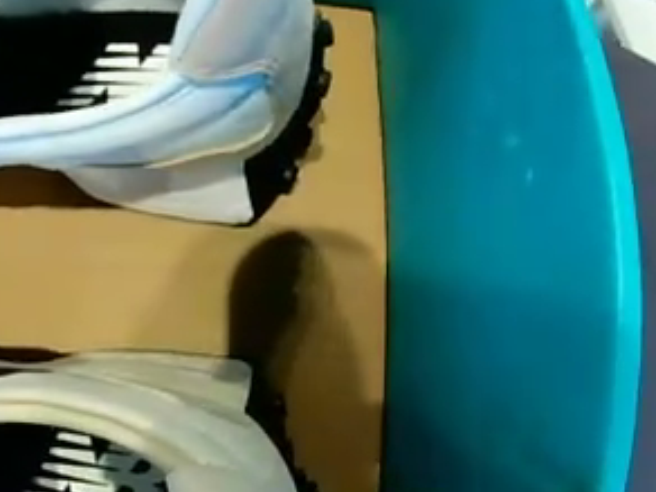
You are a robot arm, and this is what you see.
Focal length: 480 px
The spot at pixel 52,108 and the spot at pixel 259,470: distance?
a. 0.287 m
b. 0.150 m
b. 0.150 m
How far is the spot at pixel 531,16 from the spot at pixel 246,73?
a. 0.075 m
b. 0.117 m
a. 0.075 m
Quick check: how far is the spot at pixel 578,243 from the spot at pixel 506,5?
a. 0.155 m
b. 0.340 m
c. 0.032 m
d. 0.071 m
d. 0.071 m
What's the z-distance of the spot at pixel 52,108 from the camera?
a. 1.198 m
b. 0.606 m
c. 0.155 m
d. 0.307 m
c. 0.155 m
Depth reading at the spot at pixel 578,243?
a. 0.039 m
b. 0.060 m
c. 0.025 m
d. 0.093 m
d. 0.093 m
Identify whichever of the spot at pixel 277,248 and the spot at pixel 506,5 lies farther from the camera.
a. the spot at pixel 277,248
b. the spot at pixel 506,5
a. the spot at pixel 277,248
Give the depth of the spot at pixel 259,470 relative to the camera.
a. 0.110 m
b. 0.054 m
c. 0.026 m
a. 0.110 m
